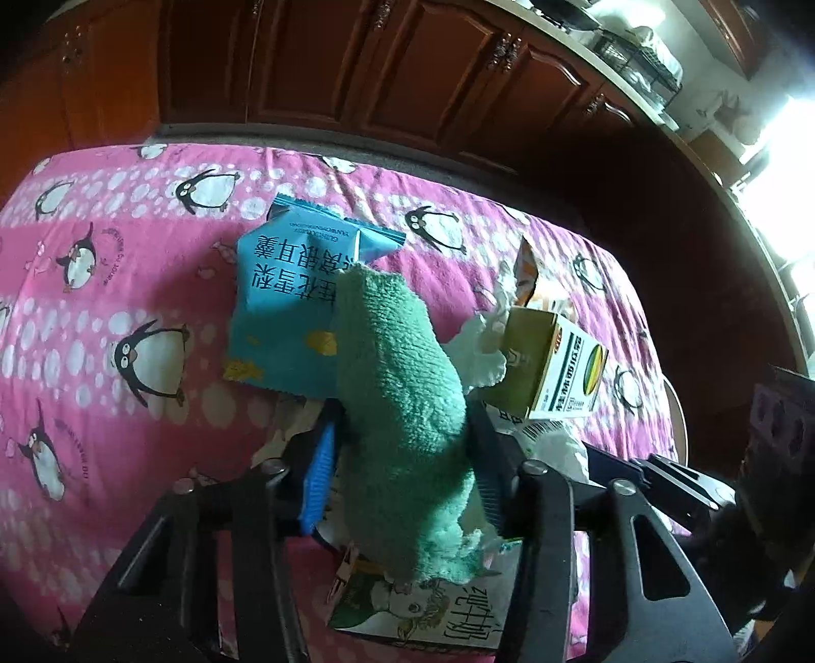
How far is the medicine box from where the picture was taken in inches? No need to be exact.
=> 6
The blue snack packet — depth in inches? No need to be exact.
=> 6
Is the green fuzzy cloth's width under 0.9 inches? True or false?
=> false
